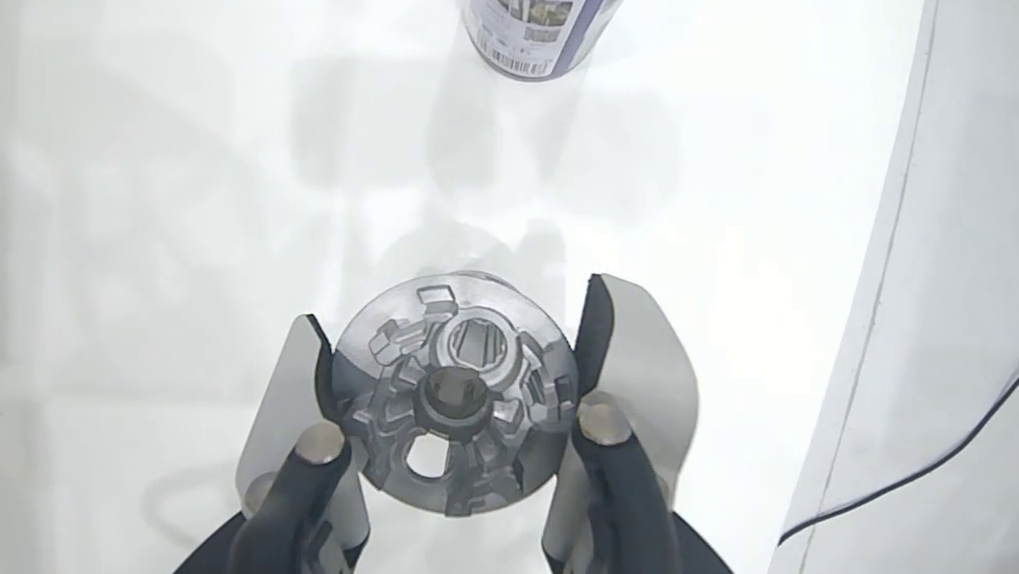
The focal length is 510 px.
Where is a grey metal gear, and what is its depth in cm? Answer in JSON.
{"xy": [456, 364], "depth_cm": 10.2}
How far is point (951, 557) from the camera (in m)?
0.843
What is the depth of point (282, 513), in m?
0.077
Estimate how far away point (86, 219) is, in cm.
17.9
